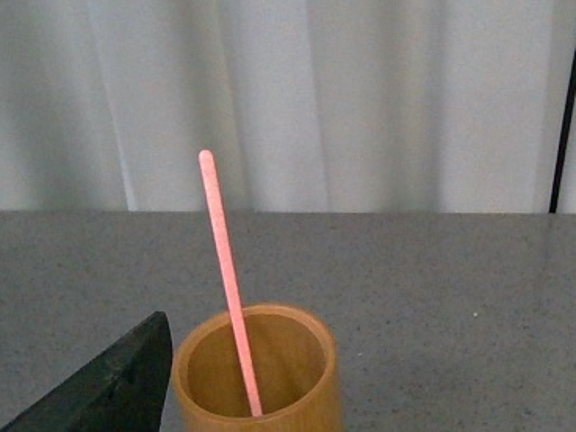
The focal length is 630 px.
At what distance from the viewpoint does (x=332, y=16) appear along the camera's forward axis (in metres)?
0.54

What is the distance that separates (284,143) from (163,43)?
0.15m

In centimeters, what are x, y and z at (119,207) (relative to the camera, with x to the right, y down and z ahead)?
(-18.6, -1.0, 72.7)

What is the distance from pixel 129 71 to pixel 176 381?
383 millimetres

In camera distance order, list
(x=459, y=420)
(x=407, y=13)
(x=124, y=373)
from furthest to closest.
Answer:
(x=407, y=13)
(x=459, y=420)
(x=124, y=373)

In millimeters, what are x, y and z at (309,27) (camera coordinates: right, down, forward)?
(19, -166, 544)

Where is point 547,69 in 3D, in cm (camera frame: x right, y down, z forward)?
(23.6, -13.4, 54.1)

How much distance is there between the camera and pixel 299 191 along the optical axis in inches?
25.71

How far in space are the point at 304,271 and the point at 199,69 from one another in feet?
0.74

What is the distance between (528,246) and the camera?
0.58 m

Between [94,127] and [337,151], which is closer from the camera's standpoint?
[337,151]

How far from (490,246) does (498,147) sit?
3.90 inches

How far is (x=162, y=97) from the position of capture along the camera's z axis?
0.62 m

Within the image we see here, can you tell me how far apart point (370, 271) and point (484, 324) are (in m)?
0.12

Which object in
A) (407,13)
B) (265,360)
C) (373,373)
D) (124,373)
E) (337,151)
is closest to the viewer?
(124,373)

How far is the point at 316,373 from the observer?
0.32m

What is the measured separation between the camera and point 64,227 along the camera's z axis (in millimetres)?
669

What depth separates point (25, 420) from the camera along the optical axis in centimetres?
7.9

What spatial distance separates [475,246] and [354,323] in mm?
155

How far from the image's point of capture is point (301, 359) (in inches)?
13.44

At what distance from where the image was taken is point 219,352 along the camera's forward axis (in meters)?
0.34

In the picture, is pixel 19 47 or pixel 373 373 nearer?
pixel 373 373
